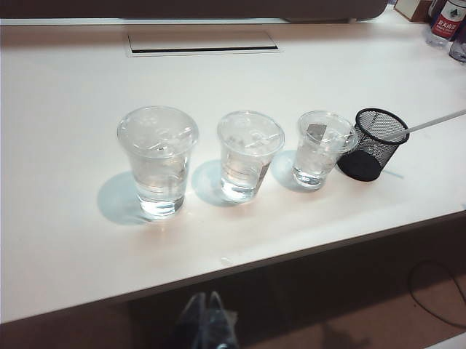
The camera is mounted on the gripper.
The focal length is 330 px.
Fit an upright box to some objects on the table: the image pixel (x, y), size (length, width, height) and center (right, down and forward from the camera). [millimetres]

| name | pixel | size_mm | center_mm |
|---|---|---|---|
| clear plastic cup | [158, 142] | [91, 79, 149] | [-99, -5, 457] |
| clear plastic cup | [250, 140] | [90, 78, 126] | [18, -18, 504] |

